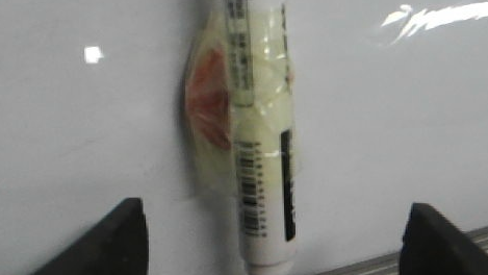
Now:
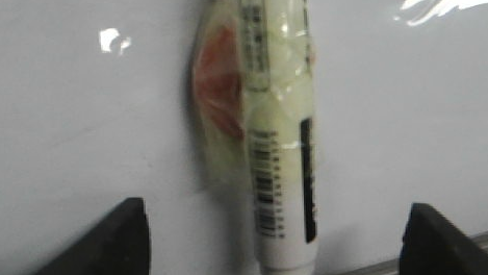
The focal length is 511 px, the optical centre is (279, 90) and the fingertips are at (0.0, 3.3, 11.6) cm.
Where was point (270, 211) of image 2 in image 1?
[253, 213]
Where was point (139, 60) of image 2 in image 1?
[137, 79]
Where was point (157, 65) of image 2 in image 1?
[153, 83]
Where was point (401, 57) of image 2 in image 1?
[374, 73]
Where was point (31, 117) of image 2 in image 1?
[39, 130]
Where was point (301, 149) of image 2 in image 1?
[281, 157]
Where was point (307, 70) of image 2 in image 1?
[287, 88]
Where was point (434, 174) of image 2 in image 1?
[406, 181]
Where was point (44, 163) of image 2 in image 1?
[49, 171]
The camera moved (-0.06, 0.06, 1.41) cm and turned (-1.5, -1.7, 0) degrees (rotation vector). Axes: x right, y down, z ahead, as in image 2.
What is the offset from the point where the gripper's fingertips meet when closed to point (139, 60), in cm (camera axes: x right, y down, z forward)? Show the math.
Match in image 1: (137, 79)
Lens distortion: small
Without the rotation = (137, 79) rotated by (1.5, 1.7, 0) degrees = (153, 66)
Disparity in x = 153 - 139 = 14 px
Pixels from centre = 153 - 279 = -126 px
Depth = (focal length · move right - pixels from centre · move ahead) / disparity = (511 · (-0.06) - (-126) · 1.41) / 14 = (-30.66 - (-177.66)) / 14 = 147 / 14 = 10.5 cm
Right of the camera = (x - centre x) · depth / focal length = (139 - 279) · 10.5 / 511 = -2.9 cm
Down from the camera = (y - centre y) · depth / focal length = (60 - 90) · 10.5 / 511 = -0.6 cm
From the fingertips = (right, down, depth) - fingertips = (-2.9, -0.6, 10.5) - (0.0, 3.3, 11.6) = (-2.9, -3.9, -1.1) cm
Between the fingers? no
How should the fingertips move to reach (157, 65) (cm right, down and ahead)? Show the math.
Match in image 1: (153, 83)
Lens distortion: small, but the point shifts too little to triangulate reliably
Estimated depth ≈ 11.5 cm
Right of the camera = (x - centre x) · depth / focal length = (157 - 279) · 11.5 / 511 = -2.7 cm
Down from the camera = (y - centre y) · depth / focal length = (65 - 90) · 11.5 / 511 = -0.6 cm
From the fingertips = (right, down, depth) - fingertips = (-2.7, -0.6, 11.5) - (0.0, 3.3, 11.6) = (-2.7, -3.9, -0.1) cm
Between the fingers? no
